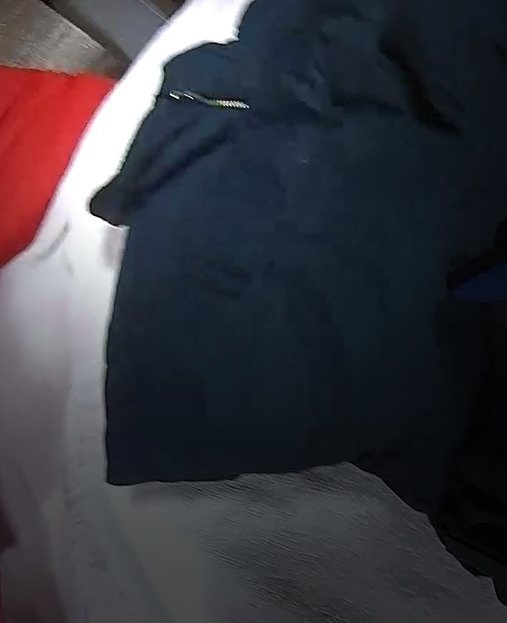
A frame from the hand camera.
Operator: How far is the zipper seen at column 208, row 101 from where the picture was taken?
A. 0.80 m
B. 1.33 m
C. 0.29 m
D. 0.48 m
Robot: C. 0.29 m
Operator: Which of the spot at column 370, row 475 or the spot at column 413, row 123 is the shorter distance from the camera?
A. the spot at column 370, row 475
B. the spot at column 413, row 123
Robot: A. the spot at column 370, row 475
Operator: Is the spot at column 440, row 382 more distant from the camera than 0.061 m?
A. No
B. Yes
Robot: B. Yes
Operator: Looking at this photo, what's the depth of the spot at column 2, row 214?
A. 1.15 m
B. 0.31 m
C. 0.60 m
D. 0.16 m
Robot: C. 0.60 m
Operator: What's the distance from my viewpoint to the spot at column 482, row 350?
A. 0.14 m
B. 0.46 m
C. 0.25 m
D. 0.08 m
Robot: A. 0.14 m
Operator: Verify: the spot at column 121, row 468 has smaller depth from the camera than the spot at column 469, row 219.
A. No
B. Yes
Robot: A. No
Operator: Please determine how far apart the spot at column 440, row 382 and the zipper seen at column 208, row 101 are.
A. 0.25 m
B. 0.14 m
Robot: A. 0.25 m
